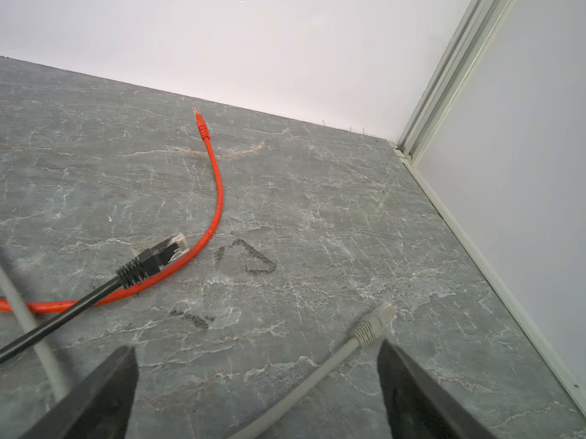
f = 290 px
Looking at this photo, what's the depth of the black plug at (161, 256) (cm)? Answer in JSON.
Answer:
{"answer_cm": 16.7}
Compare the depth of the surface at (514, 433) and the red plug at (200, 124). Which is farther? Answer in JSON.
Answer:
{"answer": "red plug at (200, 124)"}
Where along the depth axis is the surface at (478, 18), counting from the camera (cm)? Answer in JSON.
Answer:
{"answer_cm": 42.0}
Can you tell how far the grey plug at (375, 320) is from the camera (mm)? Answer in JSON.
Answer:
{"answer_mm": 213}
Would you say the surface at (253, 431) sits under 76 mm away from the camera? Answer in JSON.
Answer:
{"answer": false}
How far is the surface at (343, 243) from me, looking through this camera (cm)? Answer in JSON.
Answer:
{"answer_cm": 28.0}
